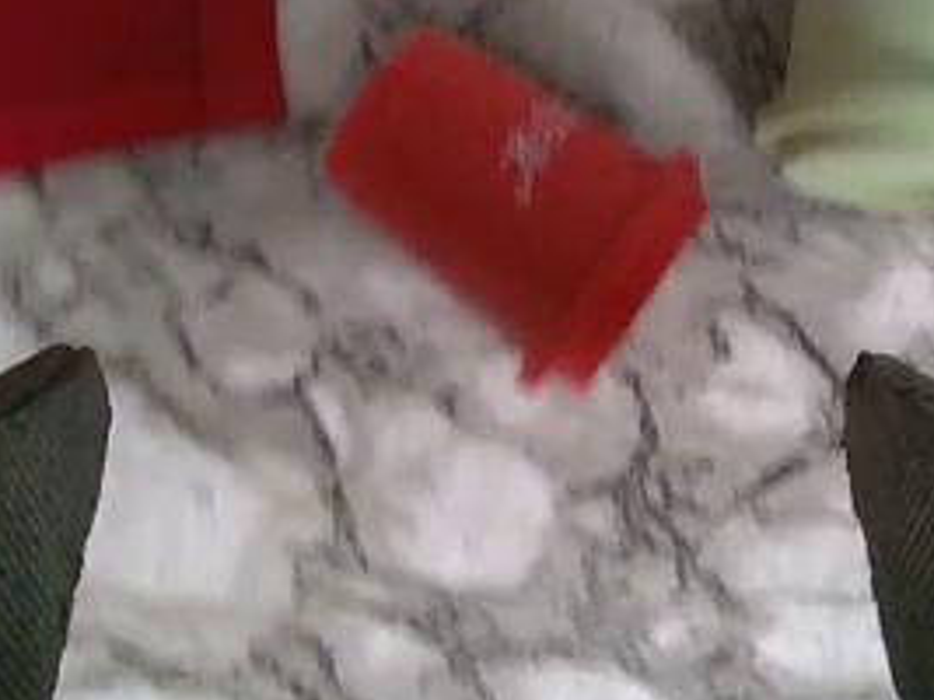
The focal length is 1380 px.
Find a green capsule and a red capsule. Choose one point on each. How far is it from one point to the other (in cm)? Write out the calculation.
Green capsule: pixel (900, 29), depth ~ 16.9 cm
Red capsule: pixel (515, 197), depth ~ 16.5 cm
Offset across the image ~ 5.2 cm
Depth offset = 16.9 - 16.5 = 0.4 cm
Distance = sqrt(offset across the image**2 + depth offset**2) = sqrt(5.2**2 + 0.4**2) = 5.2 cm
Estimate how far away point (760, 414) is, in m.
0.196
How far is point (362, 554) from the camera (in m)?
0.190
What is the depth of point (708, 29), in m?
0.194
